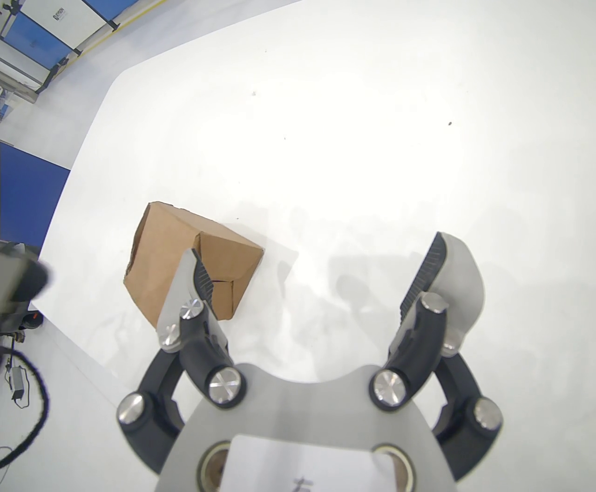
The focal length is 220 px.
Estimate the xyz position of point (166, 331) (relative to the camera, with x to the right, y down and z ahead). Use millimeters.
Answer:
(-49, 34, 77)

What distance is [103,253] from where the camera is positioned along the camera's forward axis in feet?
1.14

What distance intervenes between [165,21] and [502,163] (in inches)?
148.42

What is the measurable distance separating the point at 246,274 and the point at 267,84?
265 mm

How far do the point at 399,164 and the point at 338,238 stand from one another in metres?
0.09

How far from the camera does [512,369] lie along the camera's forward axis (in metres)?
0.14

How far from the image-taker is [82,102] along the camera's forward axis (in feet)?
8.93

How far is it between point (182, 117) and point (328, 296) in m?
0.38

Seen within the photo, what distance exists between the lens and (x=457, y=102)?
205 mm

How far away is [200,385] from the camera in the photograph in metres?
0.06

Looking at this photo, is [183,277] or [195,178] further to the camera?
[195,178]

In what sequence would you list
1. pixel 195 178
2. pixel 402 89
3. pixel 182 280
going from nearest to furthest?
pixel 182 280 < pixel 402 89 < pixel 195 178

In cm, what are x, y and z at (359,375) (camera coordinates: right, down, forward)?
(1.5, 3.8, 6.1)

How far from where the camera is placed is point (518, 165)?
0.17m

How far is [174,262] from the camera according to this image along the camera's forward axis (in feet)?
0.53

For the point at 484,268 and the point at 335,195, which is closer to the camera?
the point at 484,268

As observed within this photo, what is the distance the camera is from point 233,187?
0.28 m

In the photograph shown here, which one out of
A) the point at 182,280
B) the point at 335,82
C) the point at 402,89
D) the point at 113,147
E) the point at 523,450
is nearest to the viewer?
the point at 182,280

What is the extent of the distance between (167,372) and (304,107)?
288 millimetres

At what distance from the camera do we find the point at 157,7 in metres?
2.67

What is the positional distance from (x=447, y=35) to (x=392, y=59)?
59 mm

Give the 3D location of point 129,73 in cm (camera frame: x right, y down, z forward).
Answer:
(-44.2, -41.0, 51.5)

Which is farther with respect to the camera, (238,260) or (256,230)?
(256,230)
